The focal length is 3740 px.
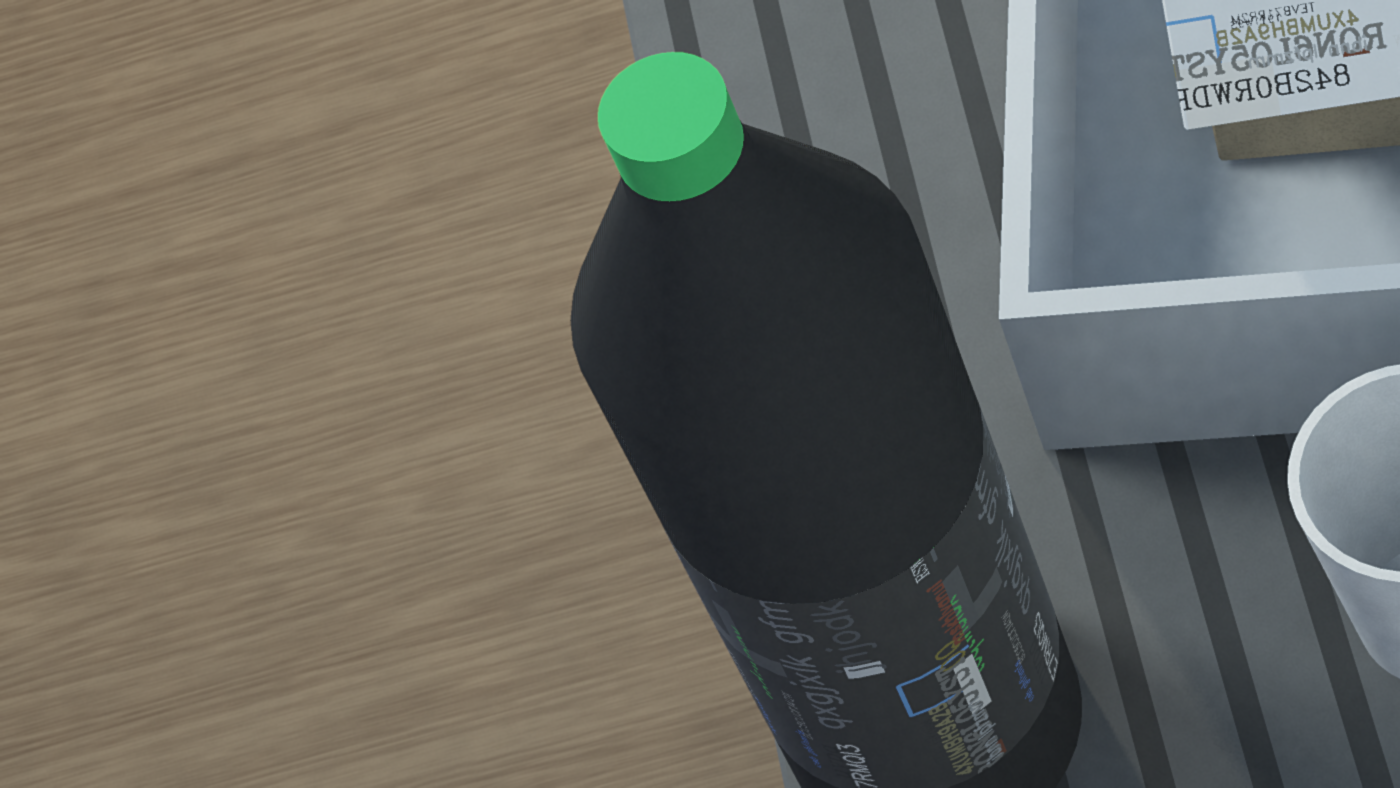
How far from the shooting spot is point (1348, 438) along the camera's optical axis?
1.035 metres

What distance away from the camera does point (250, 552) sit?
192.8 centimetres

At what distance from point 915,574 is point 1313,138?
0.899 ft

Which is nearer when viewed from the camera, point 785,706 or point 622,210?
point 622,210

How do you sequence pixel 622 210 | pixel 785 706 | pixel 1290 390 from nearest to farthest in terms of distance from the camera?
pixel 622 210 → pixel 785 706 → pixel 1290 390

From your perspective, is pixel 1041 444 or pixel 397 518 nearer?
pixel 1041 444

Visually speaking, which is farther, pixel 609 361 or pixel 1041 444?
pixel 1041 444

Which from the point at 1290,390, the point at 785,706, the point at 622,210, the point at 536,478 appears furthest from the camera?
the point at 536,478

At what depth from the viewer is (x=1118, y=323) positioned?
1.070 metres

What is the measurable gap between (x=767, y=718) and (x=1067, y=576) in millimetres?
119

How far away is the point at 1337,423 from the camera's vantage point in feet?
3.372

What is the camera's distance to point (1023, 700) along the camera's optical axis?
40.54 inches

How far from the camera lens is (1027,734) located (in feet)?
3.419

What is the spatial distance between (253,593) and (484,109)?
12.13 inches

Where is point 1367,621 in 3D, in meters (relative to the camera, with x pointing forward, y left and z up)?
(1.032, -0.184, -0.063)

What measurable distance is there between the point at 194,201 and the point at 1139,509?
103.9 cm

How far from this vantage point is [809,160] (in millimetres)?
881

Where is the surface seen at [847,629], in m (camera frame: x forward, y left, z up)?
(0.958, -0.038, -0.060)

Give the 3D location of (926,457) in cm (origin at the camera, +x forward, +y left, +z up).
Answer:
(91.9, -5.6, -1.6)

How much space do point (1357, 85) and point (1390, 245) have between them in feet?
0.383

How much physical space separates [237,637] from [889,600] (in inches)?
39.22

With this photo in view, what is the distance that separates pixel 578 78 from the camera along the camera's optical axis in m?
2.037

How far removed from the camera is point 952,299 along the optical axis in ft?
3.841
